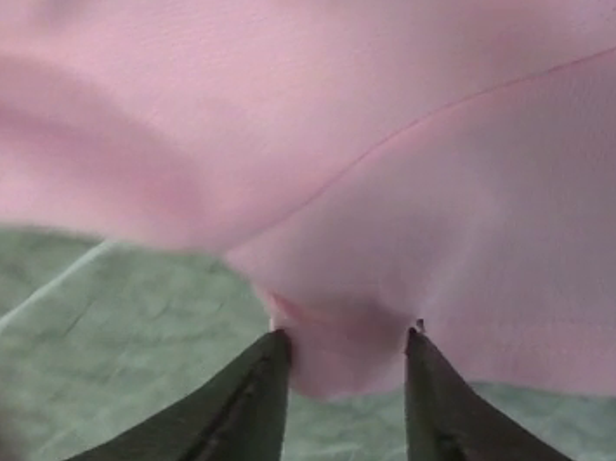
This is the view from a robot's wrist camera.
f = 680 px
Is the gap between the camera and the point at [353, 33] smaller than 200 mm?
yes
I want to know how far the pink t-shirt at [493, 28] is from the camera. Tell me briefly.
Estimated at 116 mm.
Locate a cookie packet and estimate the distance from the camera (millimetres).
I don't see a cookie packet.
